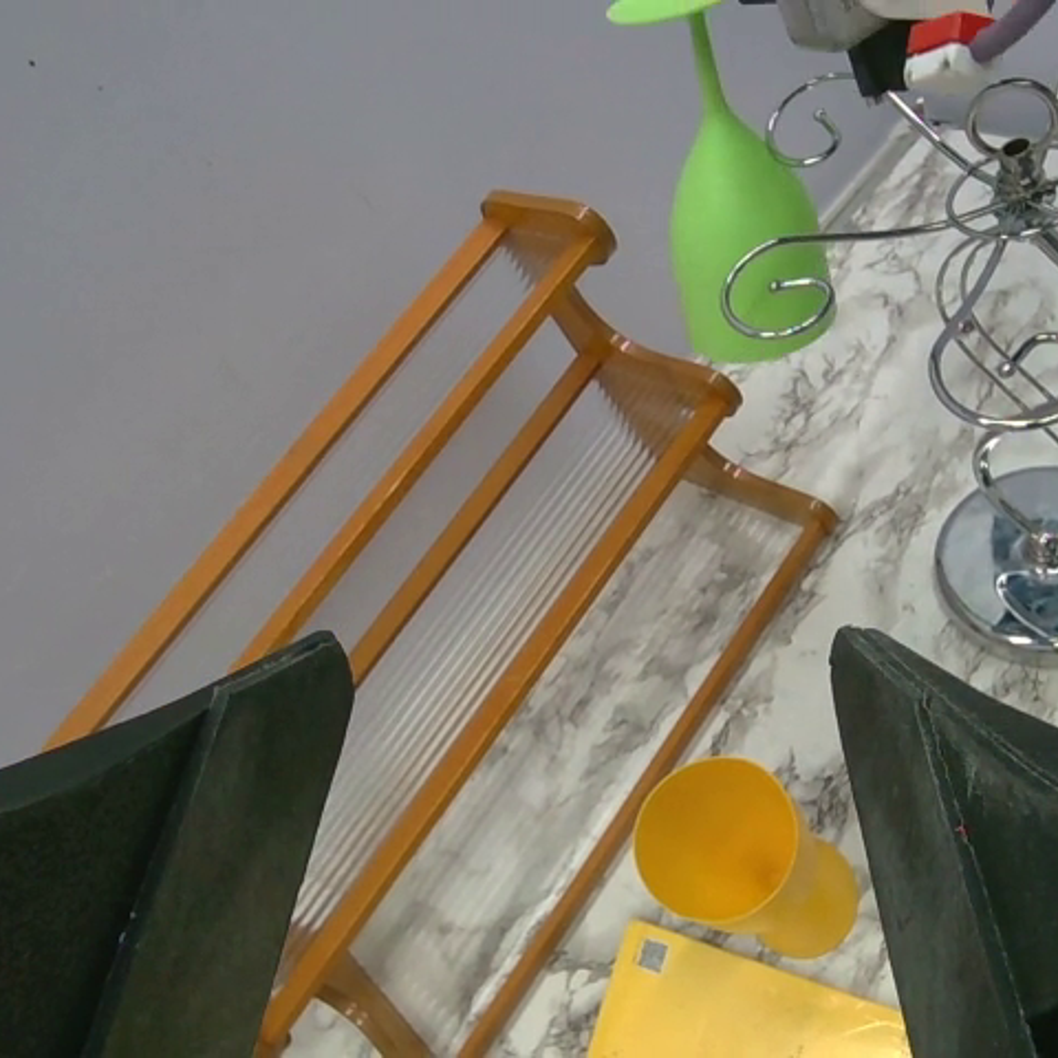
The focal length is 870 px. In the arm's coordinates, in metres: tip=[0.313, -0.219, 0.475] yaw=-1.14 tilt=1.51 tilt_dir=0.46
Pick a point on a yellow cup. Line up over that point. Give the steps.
Yellow cup: pixel (724, 849)
Spot straight below the gripper: (940, 1000)
Offset right in the image ≈ -0.093 m
Offset up in the image ≈ 0.073 m
Image right, in the arm's axes = (cos(yaw), sin(yaw)) = (cos(-1.14), sin(-1.14)) = (0.418, -0.909)
Image up, in the arm's axes = (-sin(yaw), cos(yaw)) = (0.909, 0.418)
Move = offset right × image right + offset up × image up = -0.093 × (0.418, -0.909) + 0.073 × (0.909, 0.418) = (0.027, 0.115) m
Goal = tip + move = (0.313, -0.219) + (0.027, 0.115) = (0.340, -0.104) m
Length of the move = √(0.027² + 0.115²) = 0.118 m
Already lined up (within 0.02 m)? 0.118 ≥ 0.02, so no
